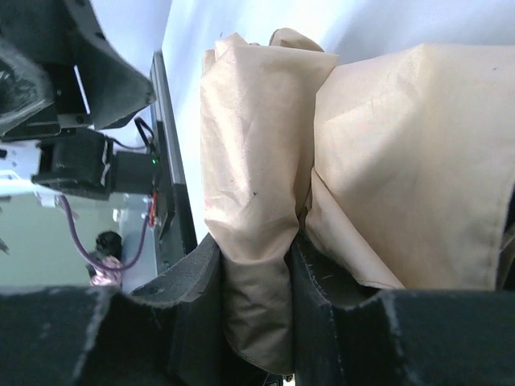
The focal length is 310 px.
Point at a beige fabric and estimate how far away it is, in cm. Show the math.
Pixel: (258, 90)
Edges: (230, 343), (272, 46)
Size in the image = sqrt((272 - 230)^2 + (343 - 46)^2) = 300 px
Real size ≈ 10.4 cm
Distance from the camera = focal length * real size / size in the image = 310 * 10.4 / 300 = 10.7 cm
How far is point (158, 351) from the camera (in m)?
0.048
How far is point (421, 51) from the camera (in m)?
0.086
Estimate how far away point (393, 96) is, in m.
0.091
